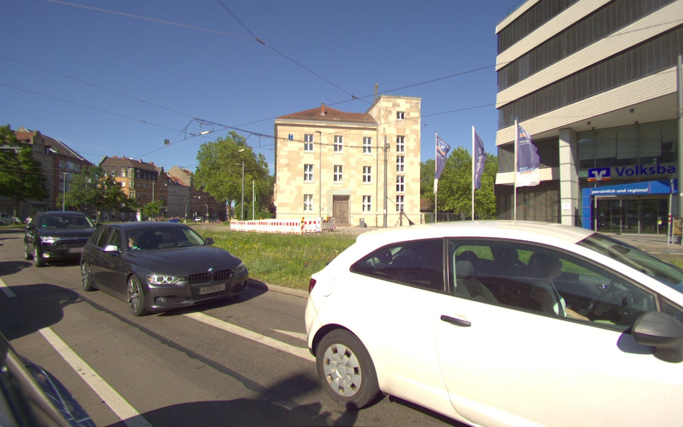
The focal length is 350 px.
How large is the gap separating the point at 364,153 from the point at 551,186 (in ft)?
70.2

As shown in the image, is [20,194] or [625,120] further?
[20,194]

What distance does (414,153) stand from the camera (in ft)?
141

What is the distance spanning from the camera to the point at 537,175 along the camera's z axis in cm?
2072

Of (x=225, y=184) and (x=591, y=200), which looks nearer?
(x=591, y=200)

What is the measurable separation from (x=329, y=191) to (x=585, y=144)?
999 inches

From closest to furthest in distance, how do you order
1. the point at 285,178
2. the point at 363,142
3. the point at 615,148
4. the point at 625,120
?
the point at 625,120, the point at 615,148, the point at 285,178, the point at 363,142

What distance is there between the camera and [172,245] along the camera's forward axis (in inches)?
295

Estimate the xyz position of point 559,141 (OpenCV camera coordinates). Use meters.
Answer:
(17.94, -5.53, 28.53)

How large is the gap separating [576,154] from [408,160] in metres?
17.6

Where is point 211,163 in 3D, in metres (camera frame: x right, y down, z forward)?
(-22.96, -8.69, 65.39)

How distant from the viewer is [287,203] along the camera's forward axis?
137 feet

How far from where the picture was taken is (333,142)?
1685 inches

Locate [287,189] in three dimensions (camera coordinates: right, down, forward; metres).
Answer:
(-5.74, -2.60, 41.68)

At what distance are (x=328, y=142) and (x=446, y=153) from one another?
2045cm

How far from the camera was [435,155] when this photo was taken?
24521 millimetres

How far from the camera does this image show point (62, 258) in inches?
424

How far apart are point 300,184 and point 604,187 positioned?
94.4ft

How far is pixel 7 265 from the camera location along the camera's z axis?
11.4m

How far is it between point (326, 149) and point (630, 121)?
28174 millimetres

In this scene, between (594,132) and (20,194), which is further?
(20,194)

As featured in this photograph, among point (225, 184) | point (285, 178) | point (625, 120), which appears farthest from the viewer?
point (225, 184)

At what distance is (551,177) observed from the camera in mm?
30995
